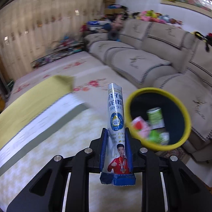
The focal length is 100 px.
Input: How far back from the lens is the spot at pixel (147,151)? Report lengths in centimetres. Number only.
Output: 6.9
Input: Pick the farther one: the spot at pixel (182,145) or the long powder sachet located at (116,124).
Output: spot at pixel (182,145)
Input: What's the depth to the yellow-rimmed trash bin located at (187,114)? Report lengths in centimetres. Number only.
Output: 26.2
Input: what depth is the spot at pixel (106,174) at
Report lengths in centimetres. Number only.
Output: 8.0
